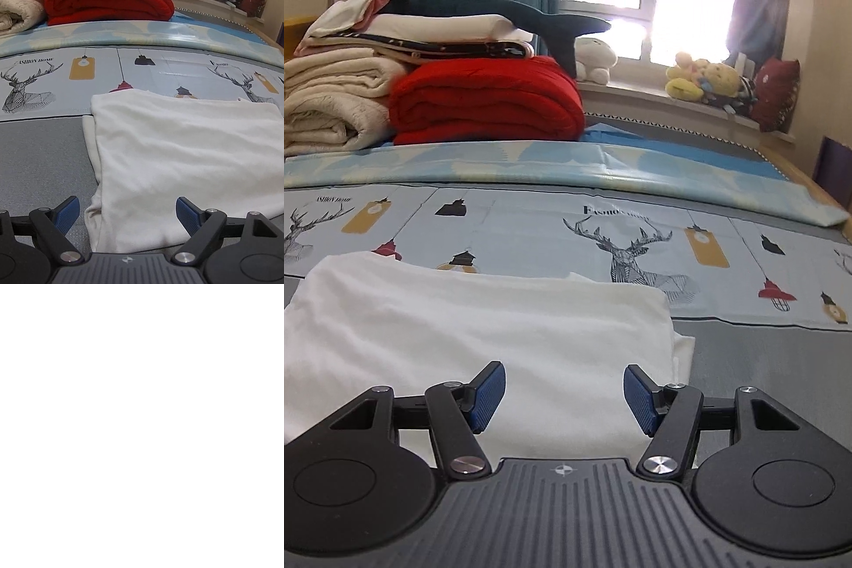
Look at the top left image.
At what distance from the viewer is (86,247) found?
20.2 centimetres

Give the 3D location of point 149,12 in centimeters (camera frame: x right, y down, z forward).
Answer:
(4.4, -58.3, 74.1)

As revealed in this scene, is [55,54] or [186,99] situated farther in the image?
[55,54]

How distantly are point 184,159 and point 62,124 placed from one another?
218mm

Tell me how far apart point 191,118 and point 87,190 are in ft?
0.739

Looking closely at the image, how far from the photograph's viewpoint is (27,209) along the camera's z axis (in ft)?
0.717

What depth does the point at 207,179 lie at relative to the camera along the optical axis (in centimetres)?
28.3

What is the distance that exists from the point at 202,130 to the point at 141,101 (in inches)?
4.82

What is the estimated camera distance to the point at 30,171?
10.09 inches

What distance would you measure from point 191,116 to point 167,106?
0.050m

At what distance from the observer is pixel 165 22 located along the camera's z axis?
77.0cm

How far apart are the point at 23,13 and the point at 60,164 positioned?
28.38 inches

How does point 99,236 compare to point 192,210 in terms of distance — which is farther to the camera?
point 99,236

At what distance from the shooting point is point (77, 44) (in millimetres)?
551

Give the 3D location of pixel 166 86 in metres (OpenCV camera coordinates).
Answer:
(0.059, -0.133, 0.446)

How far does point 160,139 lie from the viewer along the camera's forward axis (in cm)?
30.5

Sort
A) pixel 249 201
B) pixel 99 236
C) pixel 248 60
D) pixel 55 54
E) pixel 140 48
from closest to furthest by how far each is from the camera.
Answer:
pixel 99 236 → pixel 249 201 → pixel 55 54 → pixel 140 48 → pixel 248 60

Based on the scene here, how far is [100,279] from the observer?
4.7cm

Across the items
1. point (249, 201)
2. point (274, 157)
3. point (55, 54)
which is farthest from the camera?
point (55, 54)

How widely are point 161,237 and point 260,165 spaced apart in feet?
0.768

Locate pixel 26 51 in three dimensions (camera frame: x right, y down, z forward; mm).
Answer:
(-370, -305, 508)

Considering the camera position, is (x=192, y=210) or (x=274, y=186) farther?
(x=274, y=186)

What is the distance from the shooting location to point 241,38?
924mm
